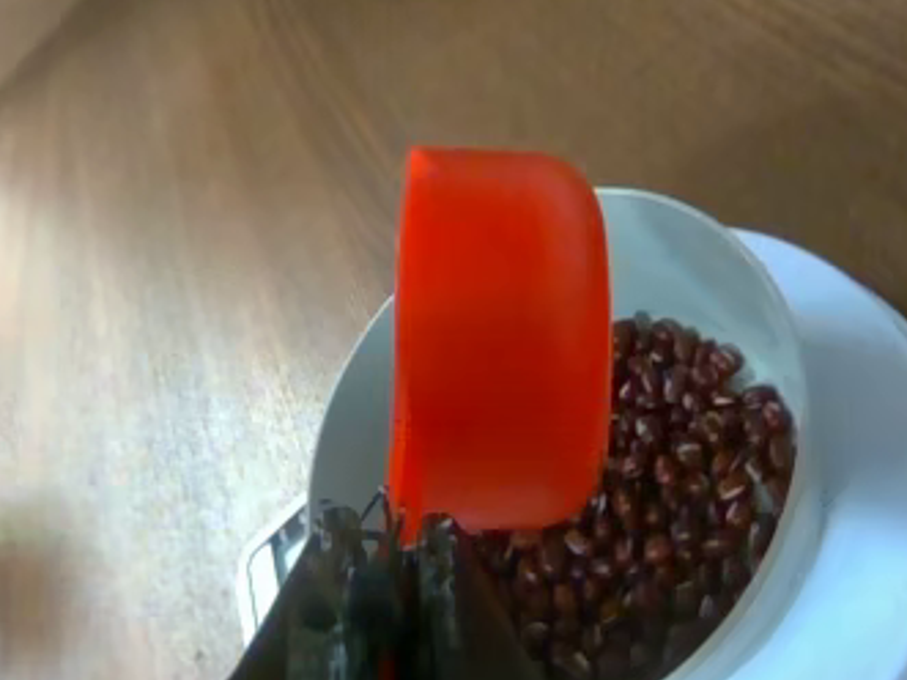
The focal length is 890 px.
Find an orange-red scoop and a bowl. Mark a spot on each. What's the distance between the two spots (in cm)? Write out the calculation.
Orange-red scoop: pixel (505, 305), depth ≈ 10.8 cm
Bowl: pixel (689, 275), depth ≈ 20.9 cm
Difference across the image ≈ 5.5 cm
Depth difference = 20.9 − 10.8 = 10.1 cm
Total distance = √(difference across the image² + depth difference²) = √(5.5² + 10.1²) = 11.5 cm
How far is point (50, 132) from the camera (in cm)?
76.6
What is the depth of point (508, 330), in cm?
10.7
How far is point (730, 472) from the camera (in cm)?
19.5
